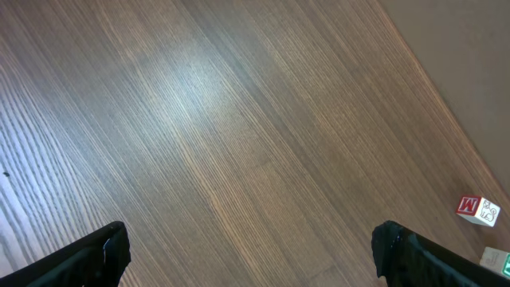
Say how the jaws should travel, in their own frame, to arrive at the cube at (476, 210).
Right: 301 millimetres, down: 162 millimetres and forward: 203 millimetres.
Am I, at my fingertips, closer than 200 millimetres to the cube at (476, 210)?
No.
